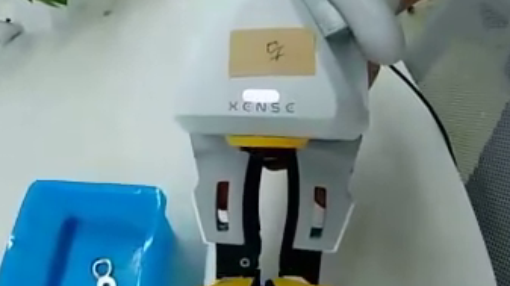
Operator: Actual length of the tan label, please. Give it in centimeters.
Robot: It's about 2.5cm long.
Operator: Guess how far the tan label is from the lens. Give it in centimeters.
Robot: Maybe 9.3cm.
